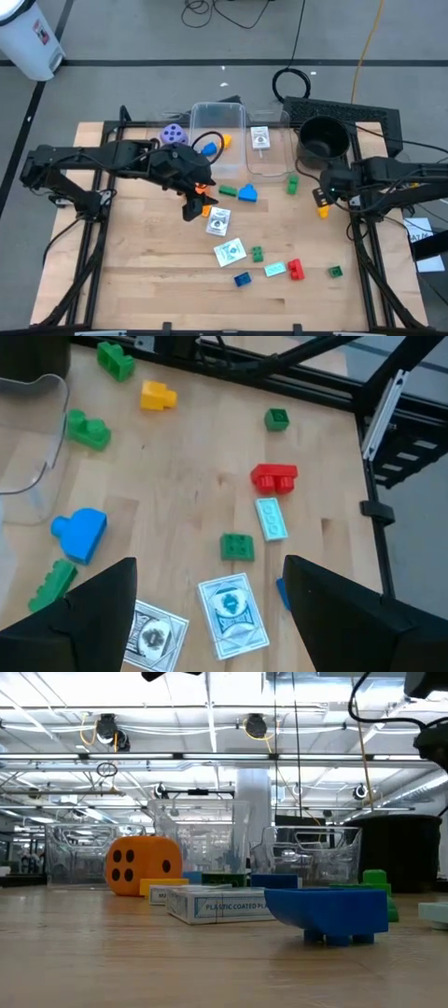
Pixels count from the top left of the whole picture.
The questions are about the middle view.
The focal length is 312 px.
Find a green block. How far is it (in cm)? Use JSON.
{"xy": [50, 587], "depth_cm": 34.0}
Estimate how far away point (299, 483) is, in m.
0.502
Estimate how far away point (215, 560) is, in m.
0.420
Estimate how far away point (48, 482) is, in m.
0.424
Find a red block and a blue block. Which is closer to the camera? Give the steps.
Red block: pixel (275, 478), depth ~ 47.2 cm
Blue block: pixel (79, 532), depth ~ 37.2 cm
Compare the depths: 37.2 < 47.2
Closer to the camera: blue block
